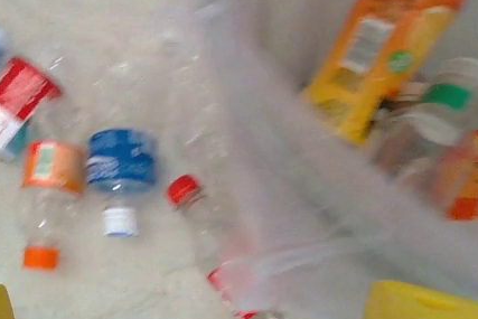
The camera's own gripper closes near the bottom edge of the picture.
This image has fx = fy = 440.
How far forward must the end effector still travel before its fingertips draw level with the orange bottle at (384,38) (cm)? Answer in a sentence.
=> The approach depth from the fingertips to the orange bottle at (384,38) is about 21 centimetres.
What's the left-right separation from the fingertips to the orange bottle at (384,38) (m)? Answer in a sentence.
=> I need to move sideways to line up with the orange bottle at (384,38), and the move is 0.13 metres to the right.
